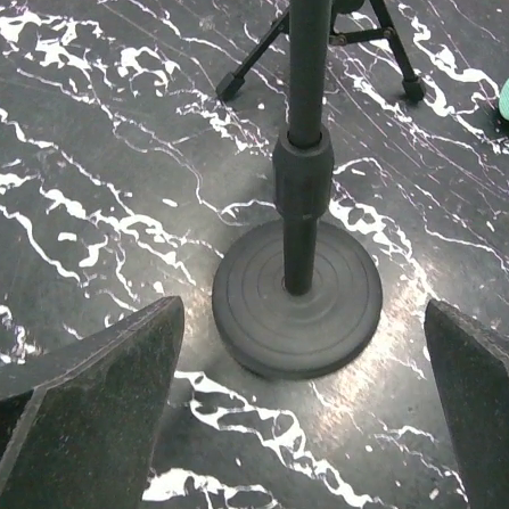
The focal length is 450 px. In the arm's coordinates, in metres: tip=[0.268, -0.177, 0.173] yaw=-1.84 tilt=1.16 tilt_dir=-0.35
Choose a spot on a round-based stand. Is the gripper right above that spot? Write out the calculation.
Round-based stand: pixel (284, 336)
Going straight down, the gripper lands at: (265, 341)
Error right in the picture ≈ 0.012 m
Error up in the picture ≈ 0.003 m
Picture right, in the arm's axes = (cos(yaw), sin(yaw)) = (cos(-1.84), sin(-1.84)) = (-0.266, -0.964)
Picture up, in the arm's axes = (-sin(yaw), cos(yaw)) = (0.964, -0.266)
Move = error right × picture right + error up × picture up = 0.012 × (-0.266, -0.964) + 0.003 × (0.964, -0.266) = (0.000, -0.012) m
Target = tip + move = (0.268, -0.177) + (0.000, -0.012) = (0.268, -0.189) m
Length of the move = √(0.000² + (-0.012)²) = 0.012 m
Lined up (within 0.02 m)? 0.012 < 0.02, so yes
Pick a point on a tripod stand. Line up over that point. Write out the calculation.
Tripod stand: pixel (349, 3)
Going straight down, the gripper lands at: (265, 341)
Error right in the picture ≈ 0.040 m
Error up in the picture ≈ 0.205 m
Picture right, in the arm's axes = (cos(yaw), sin(yaw)) = (cos(-1.84), sin(-1.84)) = (-0.266, -0.964)
Picture up, in the arm's axes = (-sin(yaw), cos(yaw)) = (0.964, -0.266)
Move = error right × picture right + error up × picture up = 0.040 × (-0.266, -0.964) + 0.205 × (0.964, -0.266) = (0.187, -0.093) m
Target = tip + move = (0.268, -0.177) + (0.187, -0.093) = (0.455, -0.270) m
Length of the move = √(0.187² + (-0.093)²) = 0.209 m
Already lined up (within 0.02 m)? 0.209 ≥ 0.02, so no
